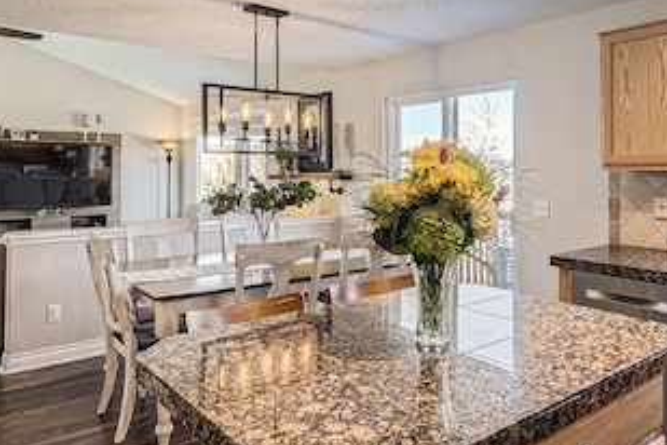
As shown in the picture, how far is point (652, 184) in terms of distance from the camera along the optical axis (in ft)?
9.75

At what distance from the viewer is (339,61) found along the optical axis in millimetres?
5175

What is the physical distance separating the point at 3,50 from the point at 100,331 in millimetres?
5527

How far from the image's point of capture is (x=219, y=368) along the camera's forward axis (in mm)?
1338

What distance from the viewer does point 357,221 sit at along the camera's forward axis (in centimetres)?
489

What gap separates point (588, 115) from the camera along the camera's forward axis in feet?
10.9

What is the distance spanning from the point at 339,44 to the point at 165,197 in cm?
607

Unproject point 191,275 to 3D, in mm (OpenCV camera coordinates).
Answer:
(-806, 284, 3459)

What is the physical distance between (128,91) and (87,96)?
0.61m

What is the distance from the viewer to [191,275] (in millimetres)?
3459

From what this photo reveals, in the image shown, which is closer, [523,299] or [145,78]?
[523,299]

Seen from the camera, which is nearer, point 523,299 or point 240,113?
point 523,299

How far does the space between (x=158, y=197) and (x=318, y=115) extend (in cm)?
598

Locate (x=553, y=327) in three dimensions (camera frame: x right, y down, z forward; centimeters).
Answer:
(64, 29, 157)

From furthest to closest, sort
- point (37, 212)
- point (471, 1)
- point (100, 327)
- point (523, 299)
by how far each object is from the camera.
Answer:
point (37, 212)
point (100, 327)
point (471, 1)
point (523, 299)

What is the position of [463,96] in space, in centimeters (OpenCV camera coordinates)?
(105, -102, 428)

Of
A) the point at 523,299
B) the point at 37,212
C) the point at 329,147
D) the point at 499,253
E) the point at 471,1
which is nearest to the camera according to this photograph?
the point at 523,299

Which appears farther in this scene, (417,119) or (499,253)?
(417,119)

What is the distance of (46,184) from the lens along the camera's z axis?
849 centimetres

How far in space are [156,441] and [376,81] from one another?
3.40 metres

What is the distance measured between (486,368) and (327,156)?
4.46 metres

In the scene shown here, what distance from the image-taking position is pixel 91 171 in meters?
8.84

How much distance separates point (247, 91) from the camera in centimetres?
408
